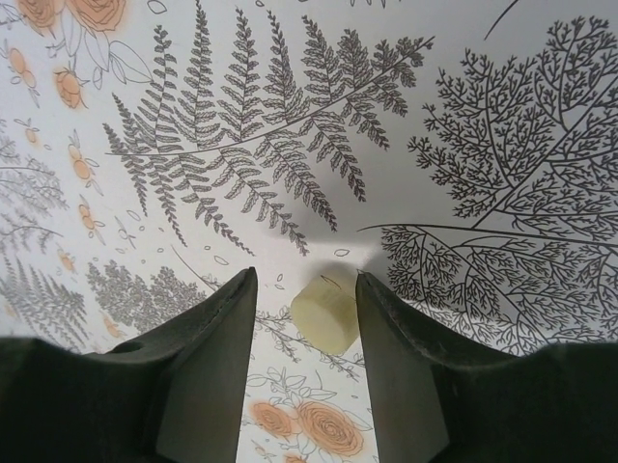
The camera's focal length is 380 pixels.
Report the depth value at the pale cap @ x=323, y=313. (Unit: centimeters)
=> The pale cap @ x=323, y=313 sits about 15.1 centimeters away.
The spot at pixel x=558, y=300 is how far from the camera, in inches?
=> It's about 4.6 inches away.
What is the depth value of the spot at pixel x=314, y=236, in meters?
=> 0.152 meters or so.
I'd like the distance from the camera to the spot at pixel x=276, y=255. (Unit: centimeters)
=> 16.7 centimeters or so.
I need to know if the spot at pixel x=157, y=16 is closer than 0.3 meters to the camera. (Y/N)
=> Y.
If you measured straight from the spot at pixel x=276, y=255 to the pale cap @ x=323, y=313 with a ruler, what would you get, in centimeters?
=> I get 3.4 centimeters.
